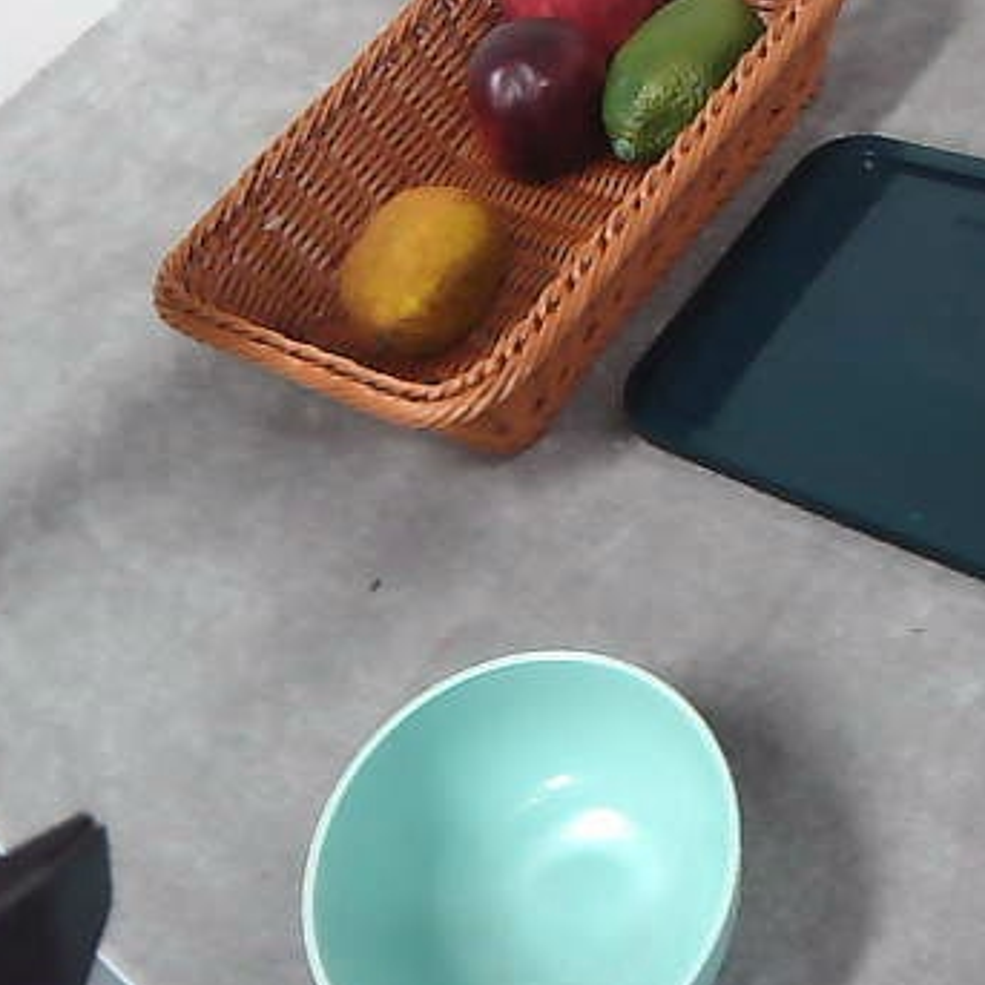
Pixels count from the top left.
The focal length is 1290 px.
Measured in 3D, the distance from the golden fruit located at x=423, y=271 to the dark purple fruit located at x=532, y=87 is 92mm.
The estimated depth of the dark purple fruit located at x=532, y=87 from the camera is 516mm.
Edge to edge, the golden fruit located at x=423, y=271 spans 58mm.
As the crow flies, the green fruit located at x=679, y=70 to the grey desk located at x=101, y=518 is 297mm.
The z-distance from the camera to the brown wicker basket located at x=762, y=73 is 476mm.
